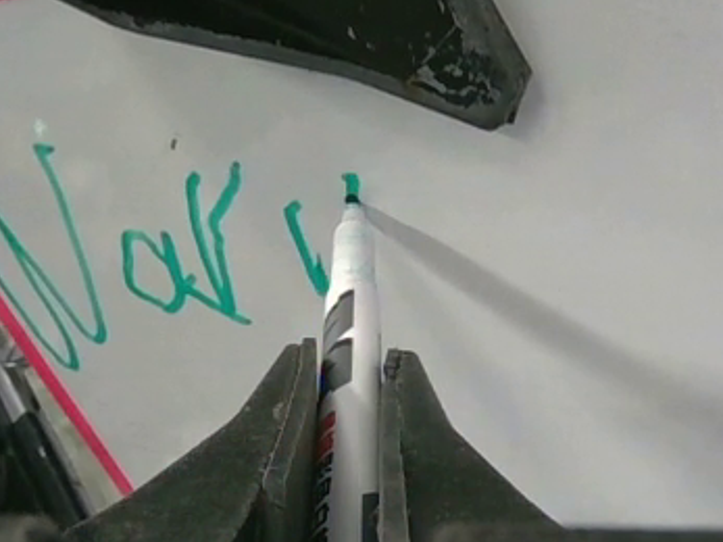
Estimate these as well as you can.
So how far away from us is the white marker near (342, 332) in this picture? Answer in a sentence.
Relative to the camera, the white marker near (342, 332) sits at a depth of 6 inches.
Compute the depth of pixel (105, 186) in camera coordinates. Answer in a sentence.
Pixel (105, 186) appears at a camera distance of 8 inches.
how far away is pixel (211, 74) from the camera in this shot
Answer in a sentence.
The camera sees pixel (211, 74) at a depth of 7 inches.
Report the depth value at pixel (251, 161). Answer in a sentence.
The z-distance from the camera to pixel (251, 161) is 8 inches.
